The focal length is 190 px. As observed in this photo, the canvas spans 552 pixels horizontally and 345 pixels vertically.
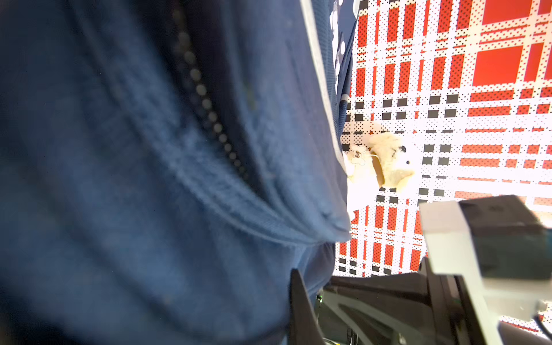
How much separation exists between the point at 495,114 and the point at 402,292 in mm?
520

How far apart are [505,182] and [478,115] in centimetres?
16.2

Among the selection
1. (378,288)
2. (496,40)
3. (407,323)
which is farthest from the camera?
(496,40)

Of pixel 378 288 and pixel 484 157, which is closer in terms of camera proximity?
pixel 378 288

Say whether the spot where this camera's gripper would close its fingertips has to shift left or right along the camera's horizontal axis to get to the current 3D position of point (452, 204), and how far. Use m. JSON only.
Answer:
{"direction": "right", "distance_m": 0.107}

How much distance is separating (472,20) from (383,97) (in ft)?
0.69

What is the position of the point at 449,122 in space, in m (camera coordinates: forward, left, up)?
(0.468, -0.419, 0.109)

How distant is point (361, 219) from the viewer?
60.6cm

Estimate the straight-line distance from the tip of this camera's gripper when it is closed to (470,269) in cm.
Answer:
10.3

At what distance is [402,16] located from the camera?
460 mm

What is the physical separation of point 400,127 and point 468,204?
46.9cm

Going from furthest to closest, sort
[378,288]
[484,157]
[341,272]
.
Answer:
[341,272] > [484,157] > [378,288]

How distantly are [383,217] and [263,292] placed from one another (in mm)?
603

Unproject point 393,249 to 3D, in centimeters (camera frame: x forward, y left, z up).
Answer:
(58.8, -35.4, -22.5)

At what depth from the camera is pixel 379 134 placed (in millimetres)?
511

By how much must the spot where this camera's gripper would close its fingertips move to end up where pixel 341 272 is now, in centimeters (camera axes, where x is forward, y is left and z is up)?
(58.3, -22.8, -28.4)

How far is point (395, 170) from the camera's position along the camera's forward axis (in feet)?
1.46

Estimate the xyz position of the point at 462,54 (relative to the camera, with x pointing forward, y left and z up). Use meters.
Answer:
(0.432, -0.416, 0.243)

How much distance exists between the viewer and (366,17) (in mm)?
489

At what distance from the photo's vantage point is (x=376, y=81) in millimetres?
511

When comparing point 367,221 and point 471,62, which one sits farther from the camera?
point 367,221

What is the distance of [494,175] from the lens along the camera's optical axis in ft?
1.50

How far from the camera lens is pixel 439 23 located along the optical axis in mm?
436

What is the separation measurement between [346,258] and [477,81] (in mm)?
563

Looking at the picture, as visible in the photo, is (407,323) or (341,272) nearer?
(407,323)

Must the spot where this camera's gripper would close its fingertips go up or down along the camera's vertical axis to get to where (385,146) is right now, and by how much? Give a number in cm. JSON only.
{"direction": "up", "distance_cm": 10.5}

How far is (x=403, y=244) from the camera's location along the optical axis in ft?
1.88
